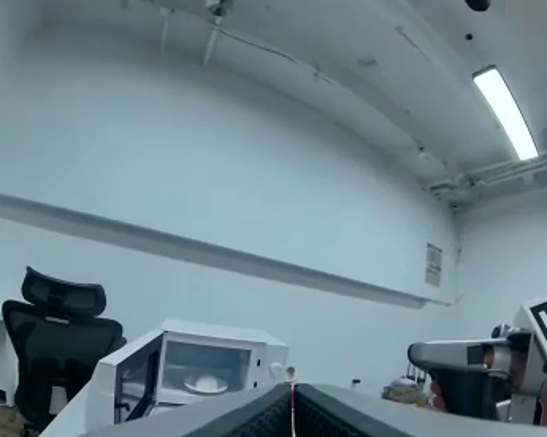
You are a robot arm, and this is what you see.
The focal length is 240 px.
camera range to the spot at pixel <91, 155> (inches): 61
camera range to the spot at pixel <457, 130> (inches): 92
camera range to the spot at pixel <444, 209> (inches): 125
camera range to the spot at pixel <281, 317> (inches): 77
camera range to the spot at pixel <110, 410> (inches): 11
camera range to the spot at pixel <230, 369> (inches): 31
